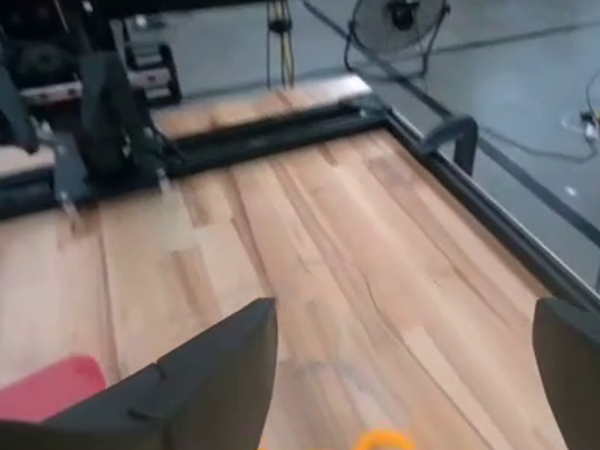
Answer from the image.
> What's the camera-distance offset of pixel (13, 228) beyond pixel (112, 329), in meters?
Around 0.12 m.
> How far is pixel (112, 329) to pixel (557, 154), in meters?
Around 2.16 m.
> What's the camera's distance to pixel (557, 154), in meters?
Around 2.13 m.
